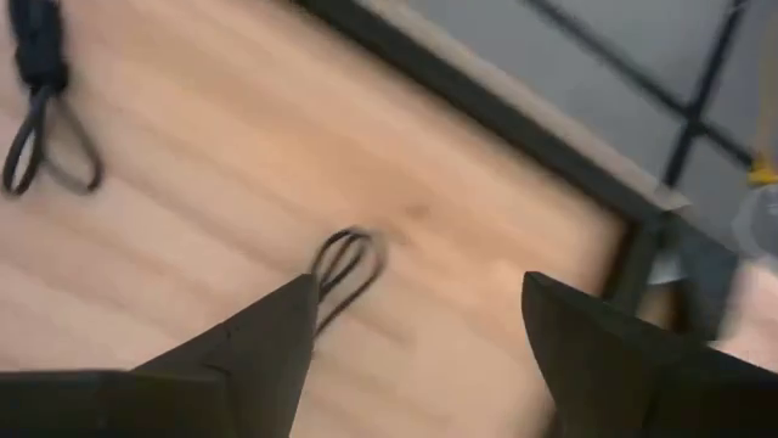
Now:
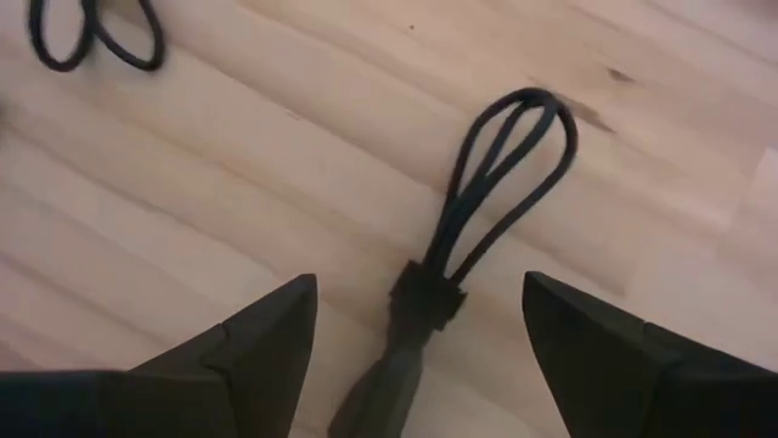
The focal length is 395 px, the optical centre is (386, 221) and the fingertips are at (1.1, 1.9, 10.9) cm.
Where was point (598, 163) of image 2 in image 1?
[401, 269]
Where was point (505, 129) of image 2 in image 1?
[339, 253]
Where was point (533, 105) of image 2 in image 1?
[356, 238]
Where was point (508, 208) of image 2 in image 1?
[343, 298]
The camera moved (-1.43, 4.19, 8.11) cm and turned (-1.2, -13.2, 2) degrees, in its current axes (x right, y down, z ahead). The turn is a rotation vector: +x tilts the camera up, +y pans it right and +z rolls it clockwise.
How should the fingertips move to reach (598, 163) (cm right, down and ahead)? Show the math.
In image 1: (401, 269)
Lens distortion: small
Without the rotation = (401, 269) rotated by (1.2, 13.2, -2) degrees = (496, 260)
Disparity in x = 496 − 598 = -102 px
Pixels from centre = 496 − 386 = 110 px
Depth = (focal length × move right − pixels from centre × move ahead) ÷ disparity = (395 × (-1.43) − 110 × 8.11) ÷ (-102) = (-564.85 − 892.1) ÷ (-102) = -1456.95 ÷ (-102) = 14.3 cm
Right of the camera = (x − centre x) × depth ÷ focal length = (598 − 386) × 14.3 ÷ 395 = 7.7 cm
Down from the camera = (y − centre y) × depth ÷ focal length = (163 − 221) × 14.3 ÷ 395 = -2.1 cm
From the fingertips = (right, down, depth) − fingertips = (7.7, -2.1, 14.3) − (1.1, 1.9, 10.9) = (6.6, -4.0, 3.4) cm
Would closing now pinch that exact spot? no
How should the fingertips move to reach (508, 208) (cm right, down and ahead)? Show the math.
In image 1: (343, 298)
Lens distortion: small
Without the rotation = (343, 298) rotated by (1.2, 13.2, -2) degrees = (437, 289)
Disparity in y = 289 − 208 = 81 px
Pixels from centre = 289 − 221 = 68 px
Depth = (focal length × move down − pixels from centre × move ahead) ÷ disparity = (395 × 4.19 − 68 × 8.11) ÷ 81 = (1655.05 − 551.48) ÷ 81 = 1103.57 ÷ 81 = 13.6 cm
Right of the camera = (x − centre x) × depth ÷ focal length = (508 − 386) × 13.6 ÷ 395 = 4.2 cm
Down from the camera = (y − centre y) × depth ÷ focal length = (208 − 221) × 13.6 ÷ 395 = -0.4 cm
From the fingertips = (right, down, depth) − fingertips = (4.2, -0.4, 13.6) − (1.1, 1.9, 10.9) = (3.1, -2.3, 2.7) cm
Would closing now pinch that exact spot? no
